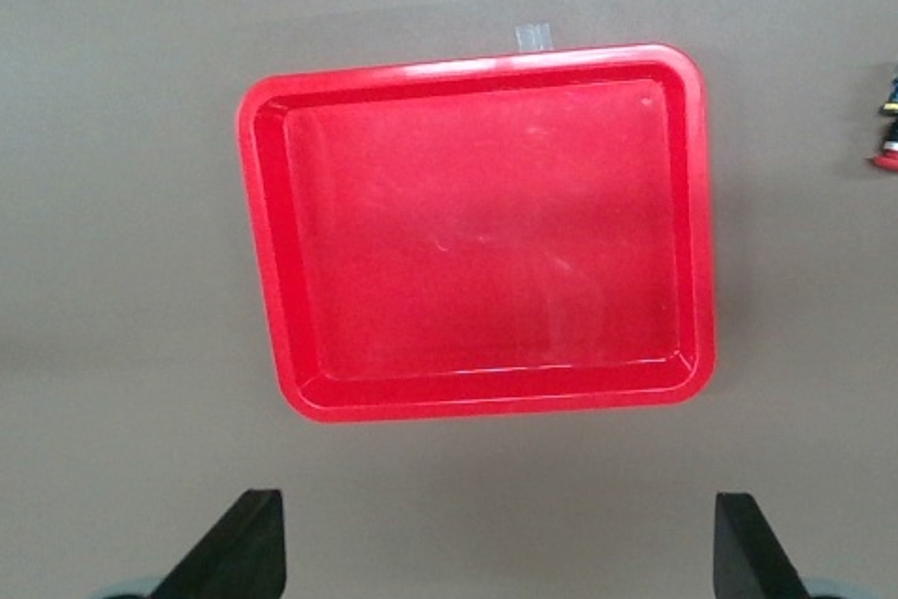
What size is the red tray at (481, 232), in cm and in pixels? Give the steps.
Actual size ≈ 32.9 cm
Opposite edges: (257, 253), (707, 220)
Size in the image = √((707 - 257)² + (253 - 220)²) = 451 px
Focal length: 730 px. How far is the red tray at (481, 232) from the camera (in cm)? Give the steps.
Distance = focal length · actual size / size in the image = 730 · 32.9 / 451 = 53.3 cm
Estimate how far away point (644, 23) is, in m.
0.52
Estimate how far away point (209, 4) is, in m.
0.53
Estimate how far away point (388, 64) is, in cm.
53.1
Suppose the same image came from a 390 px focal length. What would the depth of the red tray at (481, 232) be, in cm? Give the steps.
Distance = focal length · actual size / size in the image = 390 · 32.9 / 451 = 28.5 cm
